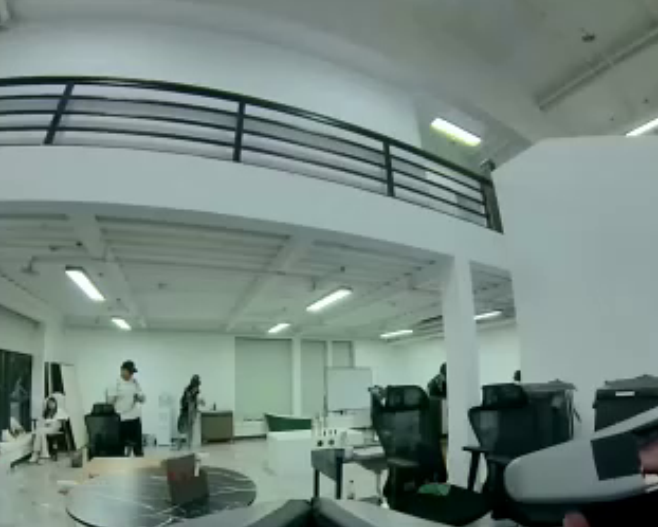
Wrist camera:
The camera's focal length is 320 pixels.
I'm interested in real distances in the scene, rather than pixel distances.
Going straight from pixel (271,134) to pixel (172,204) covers 3.9 feet.
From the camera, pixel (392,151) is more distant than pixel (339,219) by 2.4 feet.
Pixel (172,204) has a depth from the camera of 7.5 feet.
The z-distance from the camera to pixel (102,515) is 2.6 feet.
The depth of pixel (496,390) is 6.9 feet.
